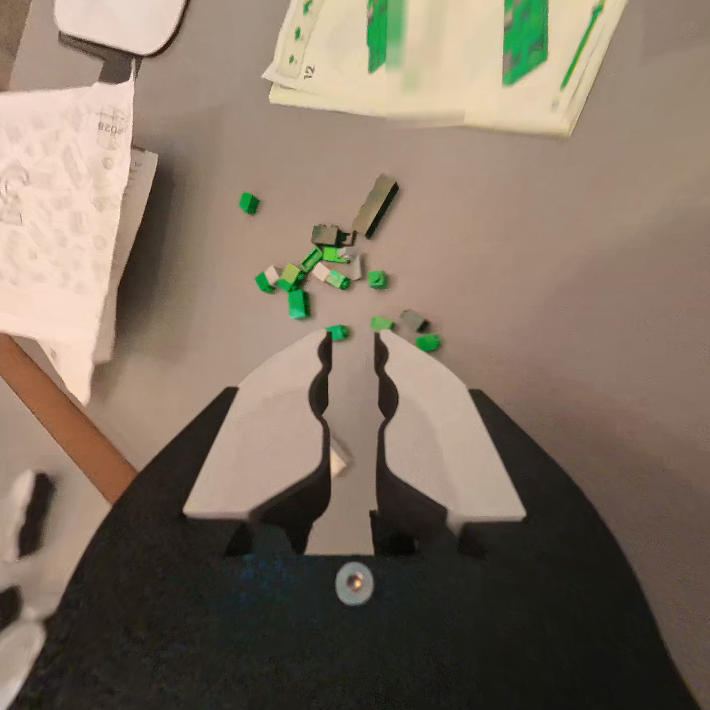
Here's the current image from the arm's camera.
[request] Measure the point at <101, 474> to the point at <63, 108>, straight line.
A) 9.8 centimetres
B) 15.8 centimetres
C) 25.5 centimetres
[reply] C
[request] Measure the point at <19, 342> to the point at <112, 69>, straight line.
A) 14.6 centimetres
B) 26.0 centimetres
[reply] B
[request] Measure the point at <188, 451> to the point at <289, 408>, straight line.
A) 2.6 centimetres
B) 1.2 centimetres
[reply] A
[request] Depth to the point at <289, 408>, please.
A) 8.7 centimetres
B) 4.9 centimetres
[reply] A
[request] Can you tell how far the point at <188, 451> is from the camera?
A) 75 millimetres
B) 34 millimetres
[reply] A
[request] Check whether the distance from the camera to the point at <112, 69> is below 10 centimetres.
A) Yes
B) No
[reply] B
